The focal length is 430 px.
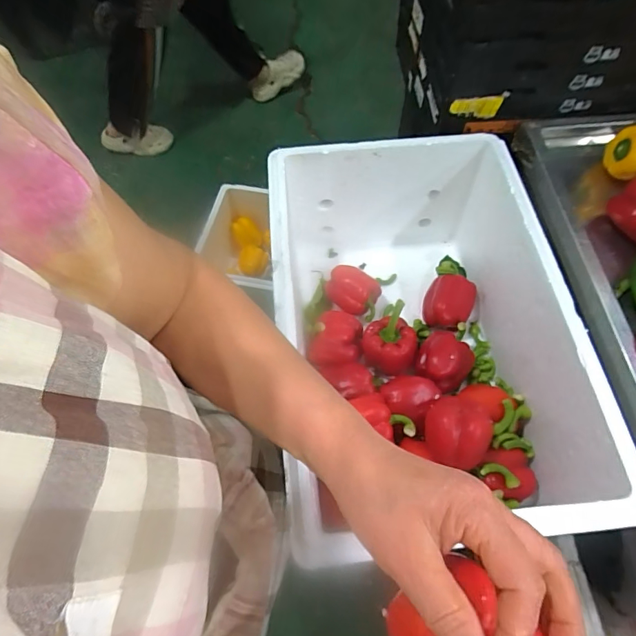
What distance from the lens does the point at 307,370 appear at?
12.15 inches

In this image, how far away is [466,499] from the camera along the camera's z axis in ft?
0.739

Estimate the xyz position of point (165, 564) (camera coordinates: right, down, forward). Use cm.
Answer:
(-6.6, 10.8, 19.6)

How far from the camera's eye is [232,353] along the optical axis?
0.313 meters

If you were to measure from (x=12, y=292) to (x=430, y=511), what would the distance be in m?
0.213

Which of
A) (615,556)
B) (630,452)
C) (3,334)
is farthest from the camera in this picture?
(615,556)

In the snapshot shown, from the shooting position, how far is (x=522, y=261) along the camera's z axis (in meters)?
0.582

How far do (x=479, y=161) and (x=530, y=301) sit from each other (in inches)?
9.34

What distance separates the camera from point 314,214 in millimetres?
738

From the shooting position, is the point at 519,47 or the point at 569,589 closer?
the point at 569,589

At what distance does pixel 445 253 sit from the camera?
790mm

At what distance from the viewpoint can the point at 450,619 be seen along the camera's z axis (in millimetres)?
210

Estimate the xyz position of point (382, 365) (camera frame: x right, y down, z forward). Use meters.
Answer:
(0.099, 0.070, 0.643)

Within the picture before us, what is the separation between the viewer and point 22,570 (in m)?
0.145

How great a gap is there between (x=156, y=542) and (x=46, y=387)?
8.2 cm

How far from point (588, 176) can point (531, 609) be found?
2.083 ft

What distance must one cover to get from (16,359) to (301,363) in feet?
0.603

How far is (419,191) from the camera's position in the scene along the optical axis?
704mm

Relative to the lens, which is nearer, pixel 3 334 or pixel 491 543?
pixel 3 334

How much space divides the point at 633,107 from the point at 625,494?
1.888 ft

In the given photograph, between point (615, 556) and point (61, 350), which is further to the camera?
point (615, 556)

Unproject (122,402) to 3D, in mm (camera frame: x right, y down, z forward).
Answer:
(-84, 36, 192)

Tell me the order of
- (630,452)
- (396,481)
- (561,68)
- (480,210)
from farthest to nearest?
(480,210), (561,68), (630,452), (396,481)
